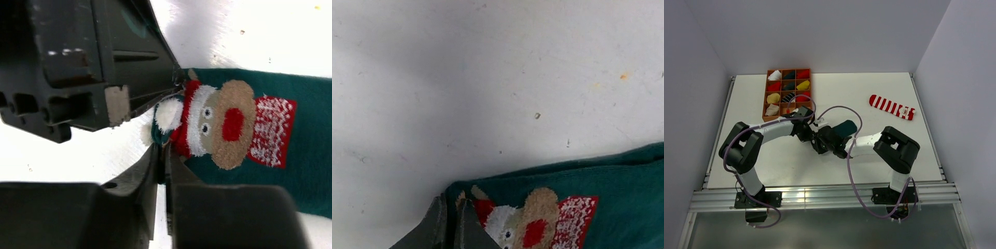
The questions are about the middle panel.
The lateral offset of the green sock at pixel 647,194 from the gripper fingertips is 10.6 cm right.
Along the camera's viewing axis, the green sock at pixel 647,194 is 18.5 cm out.
